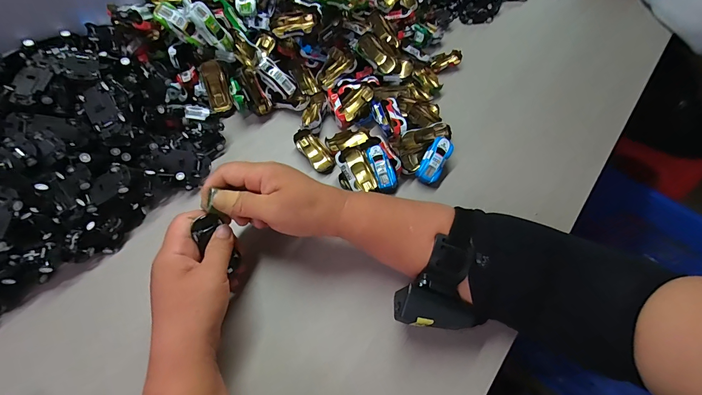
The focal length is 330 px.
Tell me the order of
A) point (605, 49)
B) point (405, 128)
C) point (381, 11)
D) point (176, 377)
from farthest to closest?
point (605, 49) > point (381, 11) > point (405, 128) > point (176, 377)

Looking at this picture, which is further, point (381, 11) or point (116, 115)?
point (381, 11)

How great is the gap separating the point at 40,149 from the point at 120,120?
7.9 cm

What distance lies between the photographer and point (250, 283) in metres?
0.348

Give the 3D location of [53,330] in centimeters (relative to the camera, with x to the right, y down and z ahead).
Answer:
(-29.0, 12.9, 31.7)

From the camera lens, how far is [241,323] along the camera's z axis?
0.326 m

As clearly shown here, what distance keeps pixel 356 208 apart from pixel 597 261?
21.5 centimetres

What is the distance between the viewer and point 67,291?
335mm

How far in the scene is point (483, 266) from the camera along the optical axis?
0.946 ft

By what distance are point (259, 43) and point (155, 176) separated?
234 mm

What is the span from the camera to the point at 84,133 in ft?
1.173

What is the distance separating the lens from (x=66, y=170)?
0.344m

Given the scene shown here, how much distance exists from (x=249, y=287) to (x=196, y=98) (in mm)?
285

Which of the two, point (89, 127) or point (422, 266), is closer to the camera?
point (422, 266)

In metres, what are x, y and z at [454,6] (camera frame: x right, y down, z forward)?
(0.194, -0.359, 0.611)

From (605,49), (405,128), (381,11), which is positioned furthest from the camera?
(605,49)

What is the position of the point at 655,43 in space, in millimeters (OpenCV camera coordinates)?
(557, -282, 594)

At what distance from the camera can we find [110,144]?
36.0 cm

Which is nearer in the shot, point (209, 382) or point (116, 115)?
point (209, 382)

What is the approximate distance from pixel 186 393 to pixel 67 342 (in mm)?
170

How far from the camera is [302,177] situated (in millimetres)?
311

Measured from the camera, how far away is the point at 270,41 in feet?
1.520

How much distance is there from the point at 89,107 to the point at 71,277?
0.182 m
